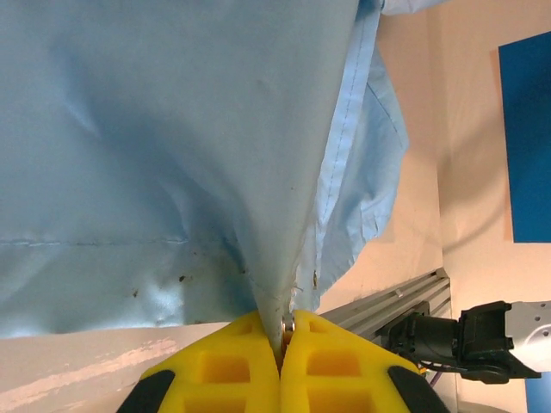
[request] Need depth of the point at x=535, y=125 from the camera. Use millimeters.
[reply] 668 millimeters
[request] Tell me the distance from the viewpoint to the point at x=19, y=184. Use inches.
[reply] 4.8 inches
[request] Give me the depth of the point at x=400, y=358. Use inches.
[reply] 2.6 inches
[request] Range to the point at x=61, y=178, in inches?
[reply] 5.2 inches
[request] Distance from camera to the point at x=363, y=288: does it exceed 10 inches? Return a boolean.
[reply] True
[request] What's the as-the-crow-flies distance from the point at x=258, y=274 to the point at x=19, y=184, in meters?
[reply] 0.099 meters
